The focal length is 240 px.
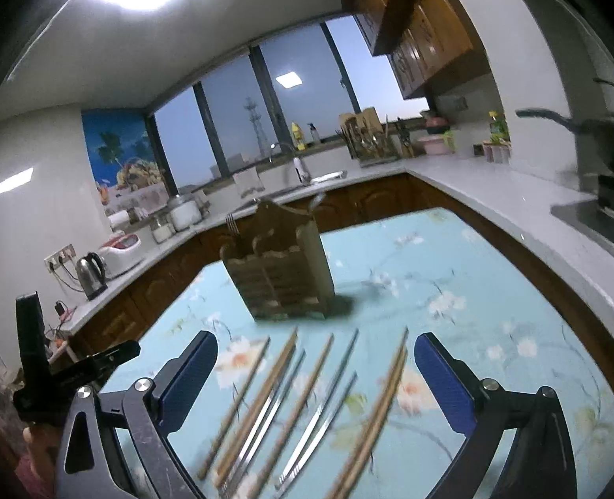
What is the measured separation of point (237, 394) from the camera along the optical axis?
258 millimetres

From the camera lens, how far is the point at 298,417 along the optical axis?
209mm

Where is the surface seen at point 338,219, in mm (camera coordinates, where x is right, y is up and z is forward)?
(182, 175, 1411)

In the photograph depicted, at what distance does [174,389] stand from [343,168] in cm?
187.3

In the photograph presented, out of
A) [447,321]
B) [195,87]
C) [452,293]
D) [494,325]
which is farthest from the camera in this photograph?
[195,87]

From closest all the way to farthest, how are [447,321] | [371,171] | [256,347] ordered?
[447,321], [256,347], [371,171]

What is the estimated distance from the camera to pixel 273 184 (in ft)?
6.427

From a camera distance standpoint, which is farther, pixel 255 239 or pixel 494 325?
pixel 255 239

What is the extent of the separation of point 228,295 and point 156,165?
2343 millimetres

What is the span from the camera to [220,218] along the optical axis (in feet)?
5.486

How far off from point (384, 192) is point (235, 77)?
69.93 inches

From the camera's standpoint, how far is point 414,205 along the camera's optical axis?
128.6cm

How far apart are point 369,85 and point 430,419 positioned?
2.159m

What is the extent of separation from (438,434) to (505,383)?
83 mm

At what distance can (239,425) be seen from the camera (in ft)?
0.700

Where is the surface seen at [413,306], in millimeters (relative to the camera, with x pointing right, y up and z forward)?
(148, -78, 308)

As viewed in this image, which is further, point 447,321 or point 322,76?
point 322,76

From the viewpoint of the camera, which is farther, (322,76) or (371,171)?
(322,76)

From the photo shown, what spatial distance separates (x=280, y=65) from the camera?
1707 millimetres

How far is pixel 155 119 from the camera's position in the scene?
2.026 metres

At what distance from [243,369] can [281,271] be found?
0.500 ft

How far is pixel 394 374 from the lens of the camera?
22.2 centimetres

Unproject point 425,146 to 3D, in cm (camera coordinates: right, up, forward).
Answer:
(81.3, 73.0, 144.8)
